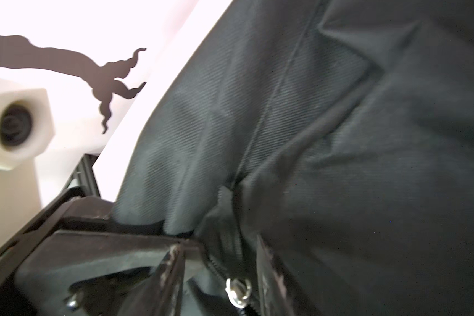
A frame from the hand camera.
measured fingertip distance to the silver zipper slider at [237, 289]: 2 centimetres
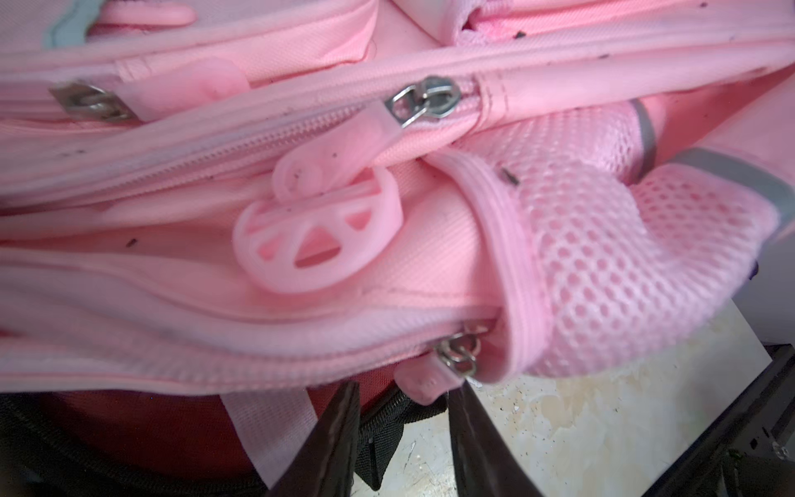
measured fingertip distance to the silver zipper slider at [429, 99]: 9 centimetres
